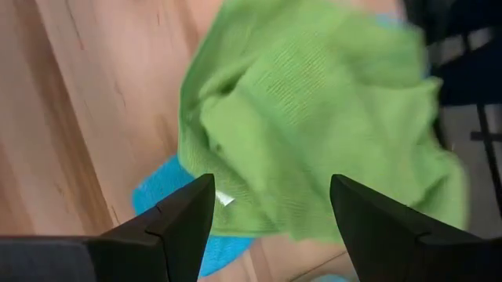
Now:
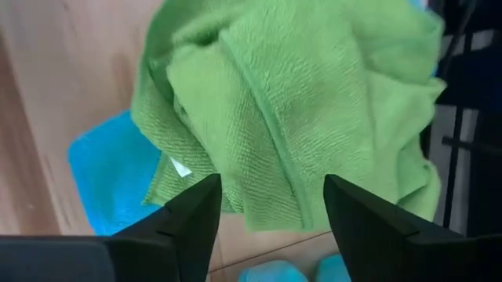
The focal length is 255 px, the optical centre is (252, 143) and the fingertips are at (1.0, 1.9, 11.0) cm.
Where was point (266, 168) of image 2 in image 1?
[297, 181]
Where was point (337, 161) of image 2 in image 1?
[356, 165]
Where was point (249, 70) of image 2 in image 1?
[267, 104]
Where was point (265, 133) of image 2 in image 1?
[288, 153]
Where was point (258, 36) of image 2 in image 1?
[268, 76]
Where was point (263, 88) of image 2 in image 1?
[280, 116]
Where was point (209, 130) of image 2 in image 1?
[242, 159]
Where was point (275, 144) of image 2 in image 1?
[298, 160]
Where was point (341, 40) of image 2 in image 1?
[332, 66]
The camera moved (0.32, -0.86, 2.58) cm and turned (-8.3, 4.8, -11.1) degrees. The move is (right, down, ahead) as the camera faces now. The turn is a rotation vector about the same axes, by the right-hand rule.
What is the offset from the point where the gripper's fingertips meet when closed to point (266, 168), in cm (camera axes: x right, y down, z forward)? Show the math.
In image 1: (297, 181)
Lens distortion: small
With the camera's turn undone = (297, 181) rotated by (8.3, -4.8, 11.1) degrees = (270, 149)
Disparity in y = 149 − 168 = -19 px
Pixels from centre = 149 − 143 = 6 px
Depth = (focal length × move down − pixels from centre × move ahead) ÷ disparity = (255 × (-0.86) − 6 × 2.58) ÷ (-19) = (-219.3 − 15.48) ÷ (-19) = -234.78 ÷ (-19) = 12.4 cm
Right of the camera = (x − centre x) × depth ÷ focal length = (266 − 252) × 12.4 ÷ 255 = 0.7 cm
Down from the camera = (y − centre y) × depth ÷ focal length = (168 − 143) × 12.4 ÷ 255 = 1.2 cm
Offset = (right, down, depth) − fingertips = (0.7, 1.2, 12.4) − (1.0, 1.9, 11.0) = (-0.3, -0.7, 1.4) cm
Between the fingers? maybe
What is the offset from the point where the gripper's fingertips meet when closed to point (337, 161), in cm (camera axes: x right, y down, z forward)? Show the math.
In image 1: (356, 165)
Lens distortion: small
With the camera's turn undone = (356, 165) rotated by (8.3, -4.8, 11.1) degrees = (329, 145)
Disparity in y = 145 − 161 = -16 px
Pixels from centre = 145 − 143 = 2 px
Depth = (focal length × move down − pixels from centre × move ahead) ÷ disparity = (255 × (-0.86) − 2 × 2.58) ÷ (-16) = (-219.3 − 5.16) ÷ (-16) = -224.46 ÷ (-16) = 14.0 cm
Right of the camera = (x − centre x) × depth ÷ focal length = (337 − 252) × 14.0 ÷ 255 = 4.7 cm
Down from the camera = (y − centre y) × depth ÷ focal length = (161 − 143) × 14.0 ÷ 255 = 1.0 cm
Offset = (right, down, depth) − fingertips = (4.7, 1.0, 14.0) − (1.0, 1.9, 11.0) = (3.7, -0.9, 3.0) cm
Between the fingers? no
